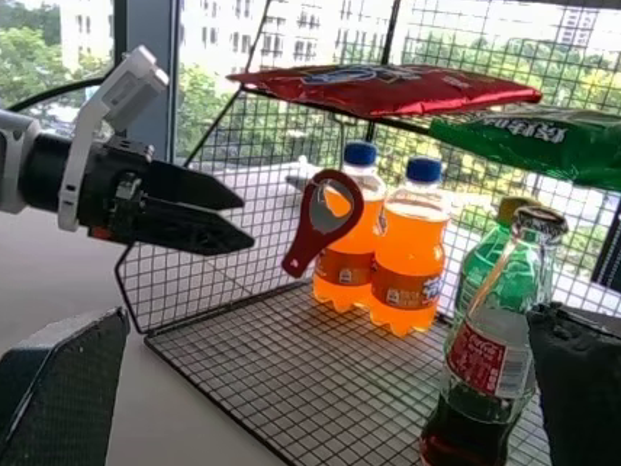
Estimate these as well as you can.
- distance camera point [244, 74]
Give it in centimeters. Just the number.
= 40.2
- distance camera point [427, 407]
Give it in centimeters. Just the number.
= 42.7
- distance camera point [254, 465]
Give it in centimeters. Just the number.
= 35.1
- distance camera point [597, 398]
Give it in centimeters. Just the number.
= 7.8
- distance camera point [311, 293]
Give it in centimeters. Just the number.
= 56.8
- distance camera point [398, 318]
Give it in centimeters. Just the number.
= 49.5
